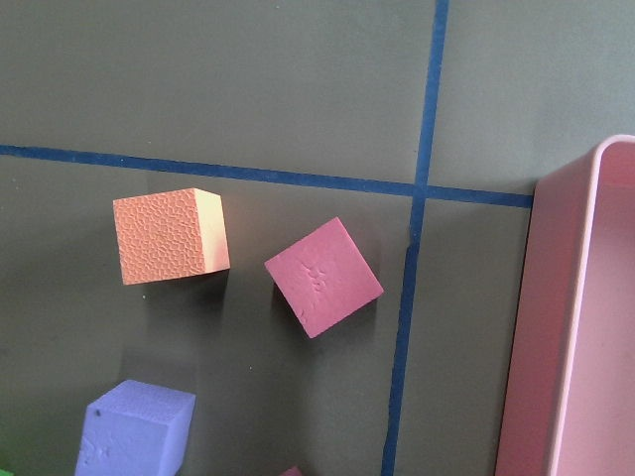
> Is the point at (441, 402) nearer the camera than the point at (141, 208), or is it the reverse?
point at (141, 208)
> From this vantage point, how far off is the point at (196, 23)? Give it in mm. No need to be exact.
375
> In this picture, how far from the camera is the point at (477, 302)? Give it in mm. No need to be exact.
363
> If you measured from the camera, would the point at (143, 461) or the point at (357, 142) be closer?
point at (143, 461)
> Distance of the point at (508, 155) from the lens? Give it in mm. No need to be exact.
360
